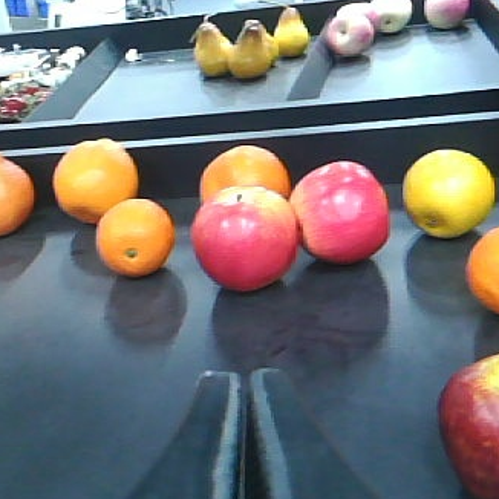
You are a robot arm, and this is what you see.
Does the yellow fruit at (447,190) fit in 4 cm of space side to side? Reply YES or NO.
NO

